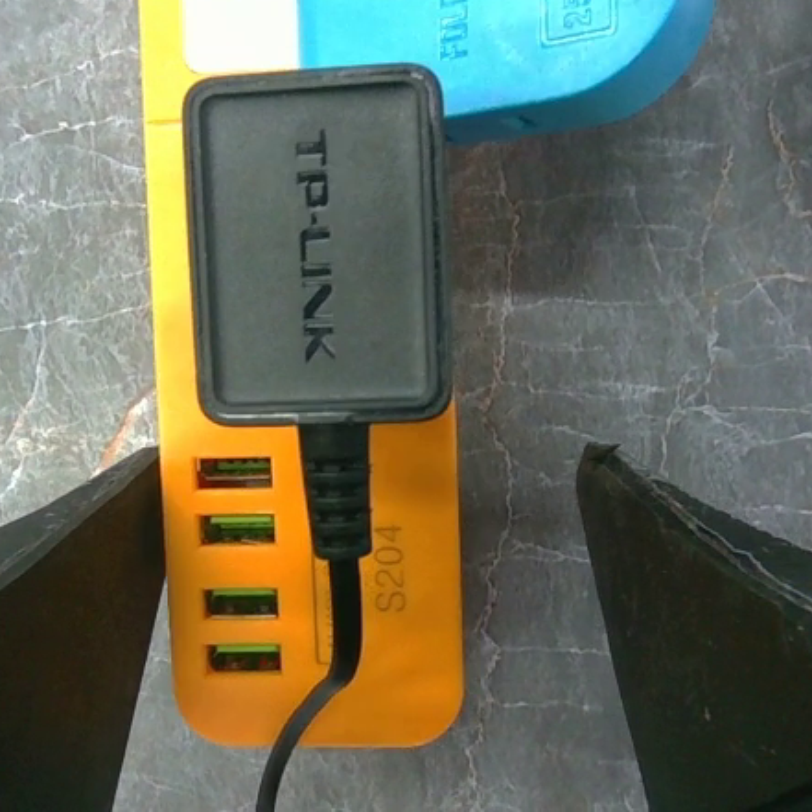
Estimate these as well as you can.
Prompt: In the picture, would the chunky blue adapter seen at (553,19) be moved right or left to get to the orange power strip seen at (243,573)?
Response: left

Prompt: Considering only the vertical axis of the image, is the orange power strip seen at (243,573) down or up from the chunky blue adapter seen at (553,19)?
Response: down

Prompt: After the gripper moves 2 centimeters in its pointing direction, are the fingertips beyond the point level with the chunky blue adapter seen at (553,19)?
Response: yep

